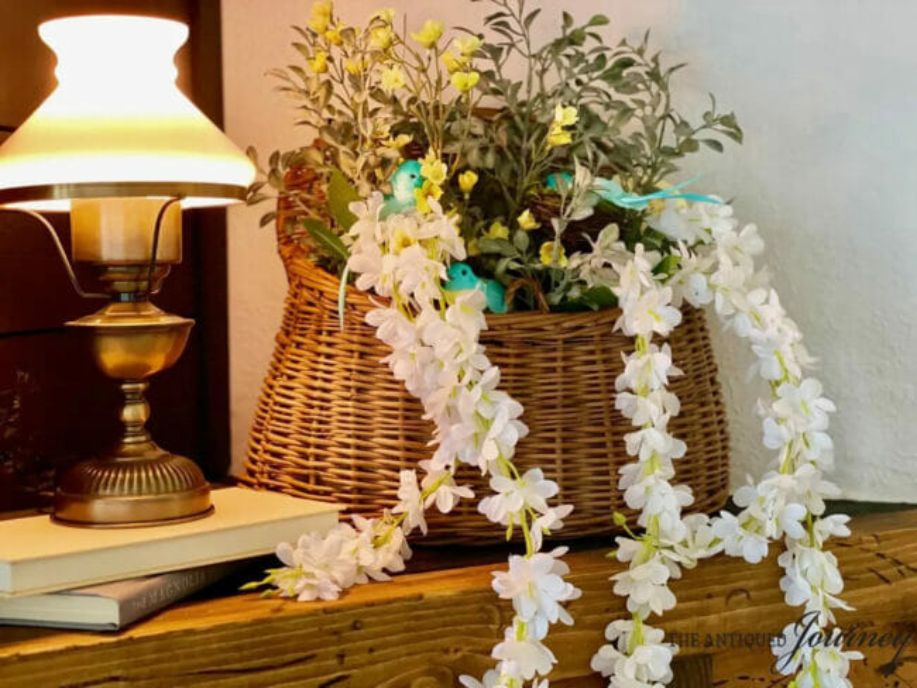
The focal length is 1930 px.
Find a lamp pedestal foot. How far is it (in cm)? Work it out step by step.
Position in the image: (136, 454)
Opposite edges: (130, 525), (138, 302)
Size in pixels = √((138 − 130)² + (525 − 302)²) = 223 px
True size ≈ 16.6 cm
Depth = focal length × true size / size in pixels = 1930 × 16.6 / 223 = 143.7 cm
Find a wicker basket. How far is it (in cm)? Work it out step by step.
Position in the image: (387, 430)
Opposite edges: (260, 401), (725, 426)
Size in pixels = √((725 − 260)² + (426 − 401)²) = 466 px
True size ≈ 36.8 cm
Depth = focal length × true size / size in pixels = 1930 × 36.8 / 466 = 152.4 cm
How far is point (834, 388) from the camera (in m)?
1.76
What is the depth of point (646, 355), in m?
1.43
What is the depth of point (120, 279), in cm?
145.5
